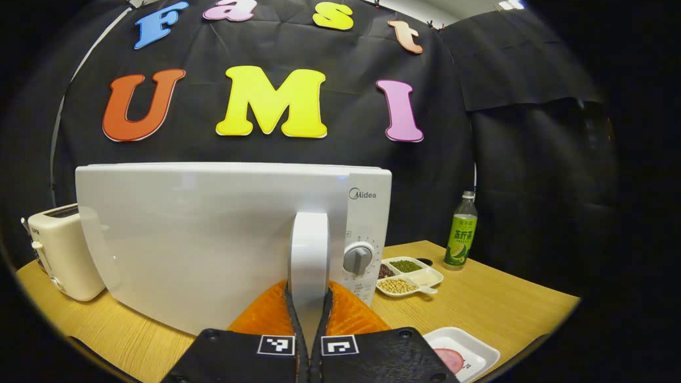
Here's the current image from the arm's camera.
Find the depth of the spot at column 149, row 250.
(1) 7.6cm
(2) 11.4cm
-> 2
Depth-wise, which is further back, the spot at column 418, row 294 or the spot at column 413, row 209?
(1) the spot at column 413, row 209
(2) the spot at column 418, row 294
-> 1
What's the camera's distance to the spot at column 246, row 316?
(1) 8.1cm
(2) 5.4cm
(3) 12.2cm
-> 1
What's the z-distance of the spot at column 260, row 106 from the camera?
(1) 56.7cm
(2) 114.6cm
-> 1
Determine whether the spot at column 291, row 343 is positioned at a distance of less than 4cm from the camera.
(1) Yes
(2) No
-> 2
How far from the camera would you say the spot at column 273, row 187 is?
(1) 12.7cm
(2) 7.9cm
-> 1
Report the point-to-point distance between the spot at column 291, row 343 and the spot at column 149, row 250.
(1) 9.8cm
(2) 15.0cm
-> 2
